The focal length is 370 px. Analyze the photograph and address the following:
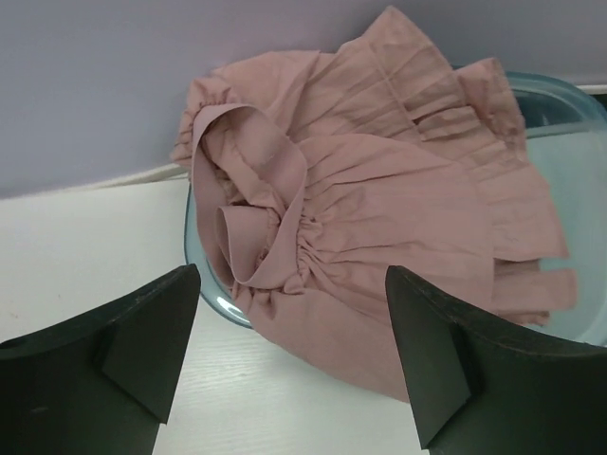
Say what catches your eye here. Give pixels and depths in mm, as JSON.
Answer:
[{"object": "skirt", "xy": [379, 209], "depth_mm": 331}]

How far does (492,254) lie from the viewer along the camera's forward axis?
319mm

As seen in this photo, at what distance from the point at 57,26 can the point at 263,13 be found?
0.135m

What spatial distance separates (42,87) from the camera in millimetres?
274

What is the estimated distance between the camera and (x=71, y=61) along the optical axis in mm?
256

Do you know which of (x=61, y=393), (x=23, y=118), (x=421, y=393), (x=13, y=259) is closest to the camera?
(x=61, y=393)

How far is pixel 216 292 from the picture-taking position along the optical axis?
30.4 cm

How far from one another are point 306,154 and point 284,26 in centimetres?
10.9

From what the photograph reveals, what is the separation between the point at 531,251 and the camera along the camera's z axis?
0.329 meters

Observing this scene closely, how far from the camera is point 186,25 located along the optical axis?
10.10 inches

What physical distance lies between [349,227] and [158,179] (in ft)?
0.728

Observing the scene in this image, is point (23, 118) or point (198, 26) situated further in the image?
point (23, 118)

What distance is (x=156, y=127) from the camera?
34.9 cm

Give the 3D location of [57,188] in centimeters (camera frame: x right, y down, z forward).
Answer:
(-27.2, -4.9, 40.1)

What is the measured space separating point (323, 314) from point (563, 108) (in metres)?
0.289

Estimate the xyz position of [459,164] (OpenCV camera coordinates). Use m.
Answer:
(0.149, -0.067, 0.359)

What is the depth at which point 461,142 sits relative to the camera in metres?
0.372

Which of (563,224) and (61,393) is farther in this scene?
(563,224)
